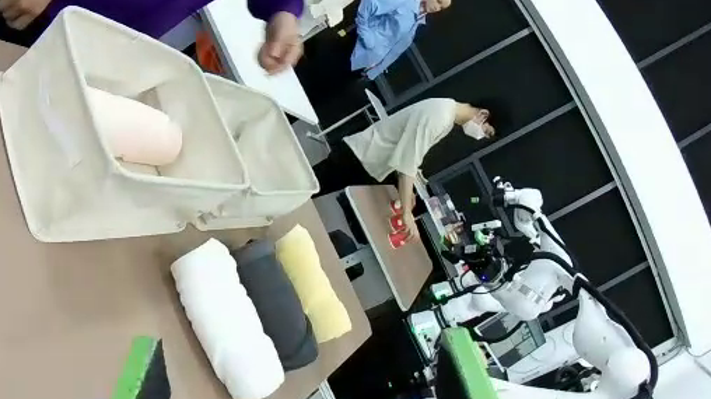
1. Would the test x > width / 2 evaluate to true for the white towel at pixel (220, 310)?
No.
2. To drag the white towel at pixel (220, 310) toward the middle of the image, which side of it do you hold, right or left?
Right.
